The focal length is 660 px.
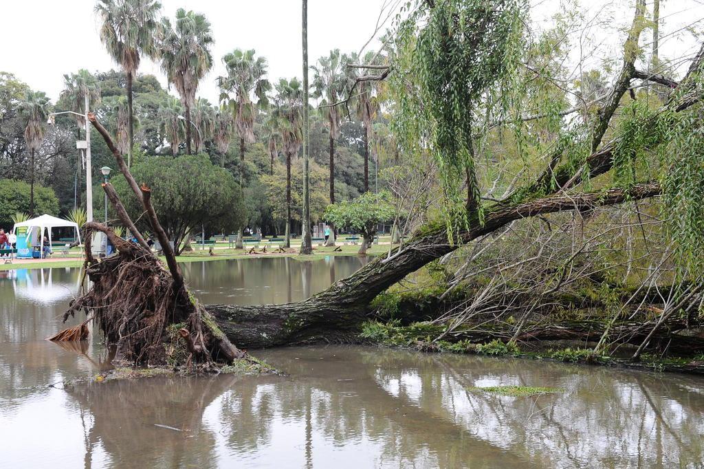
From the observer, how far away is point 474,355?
9.73 m

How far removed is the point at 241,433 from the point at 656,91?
8901 millimetres

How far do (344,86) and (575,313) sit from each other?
1304 inches

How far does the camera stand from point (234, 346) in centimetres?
901

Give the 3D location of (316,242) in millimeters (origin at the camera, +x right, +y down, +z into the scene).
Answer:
(-3192, 713, 59406)

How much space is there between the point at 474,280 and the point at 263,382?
4.38 meters

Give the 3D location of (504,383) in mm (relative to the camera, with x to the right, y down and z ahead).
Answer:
(1840, 1798, 7961)

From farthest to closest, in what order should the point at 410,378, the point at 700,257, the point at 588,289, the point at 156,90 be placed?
the point at 156,90 → the point at 588,289 → the point at 410,378 → the point at 700,257

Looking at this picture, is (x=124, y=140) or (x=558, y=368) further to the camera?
(x=124, y=140)

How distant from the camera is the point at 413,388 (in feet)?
25.5

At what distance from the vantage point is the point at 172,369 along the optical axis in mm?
8445

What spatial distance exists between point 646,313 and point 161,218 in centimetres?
2829

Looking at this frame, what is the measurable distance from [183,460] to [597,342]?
634cm

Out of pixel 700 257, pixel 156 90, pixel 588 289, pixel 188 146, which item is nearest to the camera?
pixel 700 257

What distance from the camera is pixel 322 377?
8359 millimetres

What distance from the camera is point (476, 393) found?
24.6 feet

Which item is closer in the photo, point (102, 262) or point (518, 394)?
point (518, 394)

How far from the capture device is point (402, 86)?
888cm

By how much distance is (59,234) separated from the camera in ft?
190

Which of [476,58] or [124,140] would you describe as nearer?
[476,58]

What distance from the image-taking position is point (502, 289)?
10.4m

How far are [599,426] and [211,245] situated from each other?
1889 inches

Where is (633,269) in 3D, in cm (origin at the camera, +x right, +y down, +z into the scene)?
(427, 54, 998)
